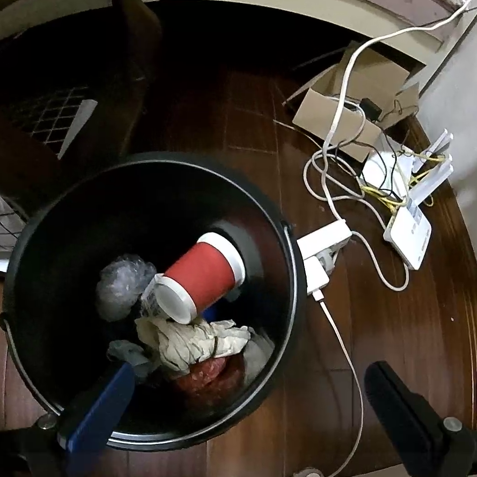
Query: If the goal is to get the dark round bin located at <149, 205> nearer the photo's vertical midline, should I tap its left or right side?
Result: Left
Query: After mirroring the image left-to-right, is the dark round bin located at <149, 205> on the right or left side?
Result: Right
